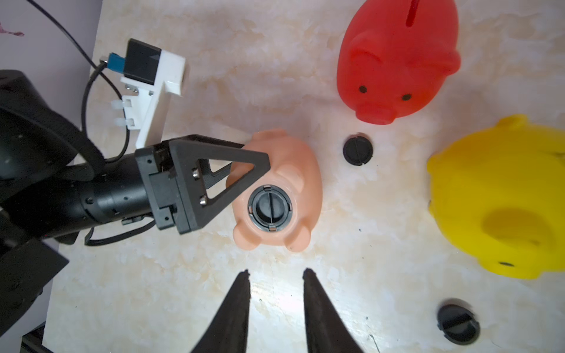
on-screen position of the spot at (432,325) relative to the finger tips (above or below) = below
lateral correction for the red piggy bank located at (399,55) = right
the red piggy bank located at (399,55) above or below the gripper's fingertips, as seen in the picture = above
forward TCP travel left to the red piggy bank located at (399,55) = 123 millimetres
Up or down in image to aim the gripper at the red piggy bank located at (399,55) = up
